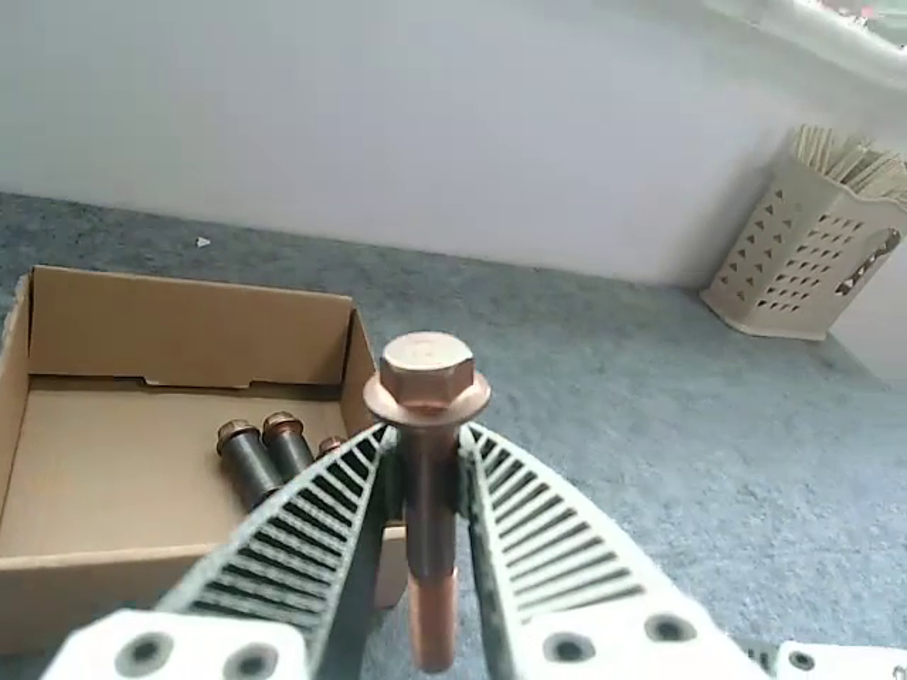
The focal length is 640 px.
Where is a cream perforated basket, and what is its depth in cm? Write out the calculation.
Location: (815, 234)
Edges: (760, 335), (847, 189)
Size in the image = √((847 − 760)² + (335 − 189)²) = 170 px
Physical size ≈ 16.2 cm
Distance = focal length × physical size ÷ size in the image = 640 × 16.2 ÷ 170 = 61.0 cm
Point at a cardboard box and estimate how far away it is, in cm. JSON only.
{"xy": [85, 326], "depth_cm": 30.2}
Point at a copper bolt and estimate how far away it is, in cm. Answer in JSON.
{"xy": [423, 496], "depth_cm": 12.2}
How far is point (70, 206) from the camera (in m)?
0.434
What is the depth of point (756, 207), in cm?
63.8
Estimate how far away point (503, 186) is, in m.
0.529
